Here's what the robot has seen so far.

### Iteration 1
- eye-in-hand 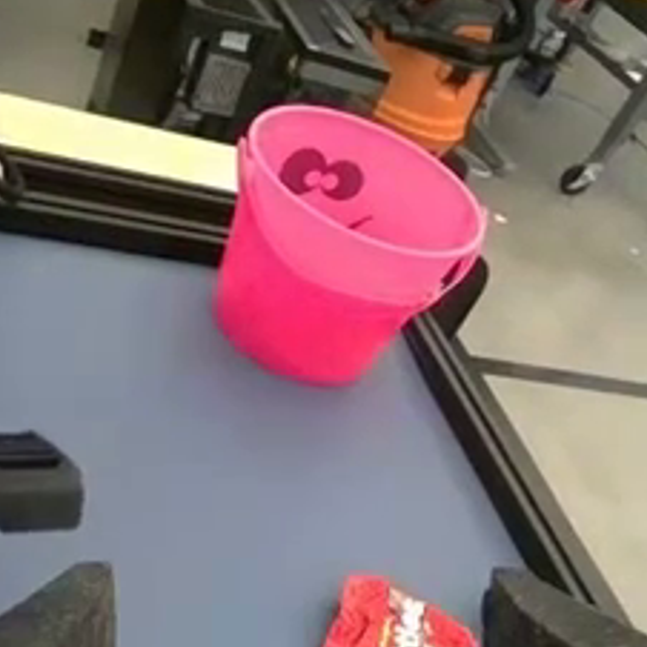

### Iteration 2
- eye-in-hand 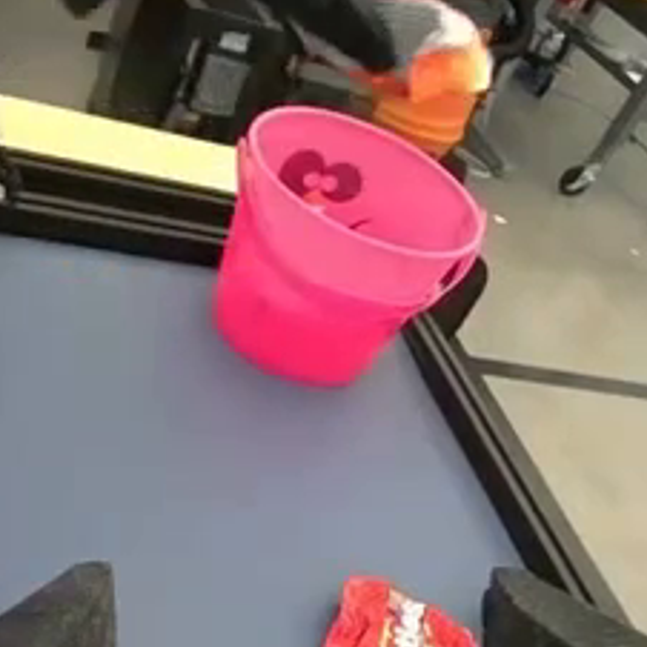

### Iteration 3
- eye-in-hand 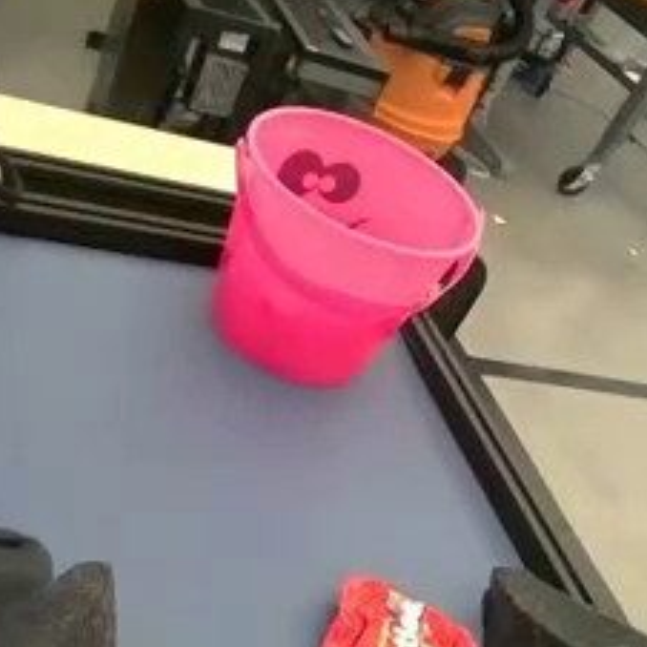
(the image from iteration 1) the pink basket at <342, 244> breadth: 13.4 cm
